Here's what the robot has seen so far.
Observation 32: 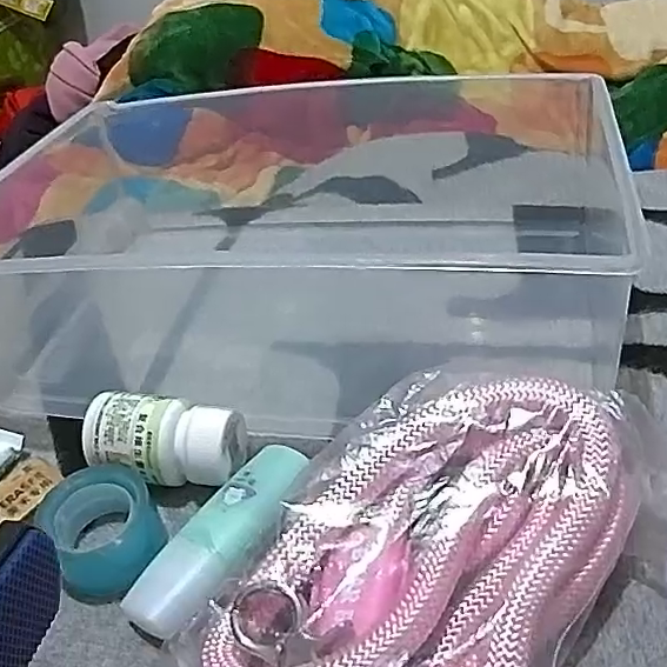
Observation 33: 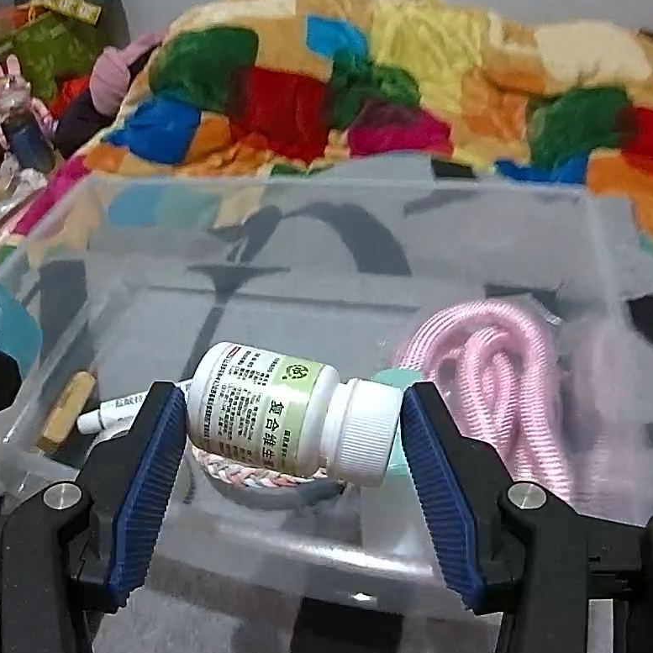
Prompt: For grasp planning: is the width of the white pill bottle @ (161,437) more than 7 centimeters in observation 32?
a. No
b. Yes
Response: a. No

